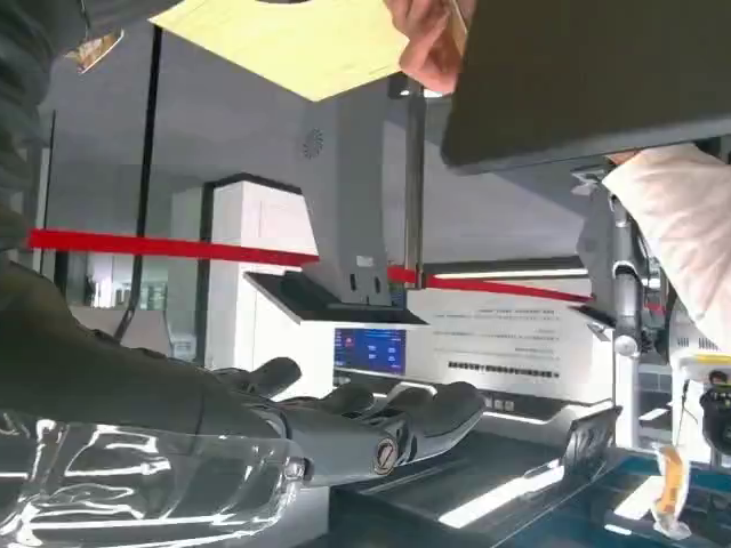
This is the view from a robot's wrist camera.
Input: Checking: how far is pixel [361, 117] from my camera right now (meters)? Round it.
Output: 1.4 m
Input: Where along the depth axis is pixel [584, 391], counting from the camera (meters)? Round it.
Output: 4.9 m
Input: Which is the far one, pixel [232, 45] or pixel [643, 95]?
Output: Pixel [232, 45]
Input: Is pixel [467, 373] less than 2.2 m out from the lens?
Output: No
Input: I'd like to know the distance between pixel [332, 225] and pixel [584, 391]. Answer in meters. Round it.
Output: 4.4 m
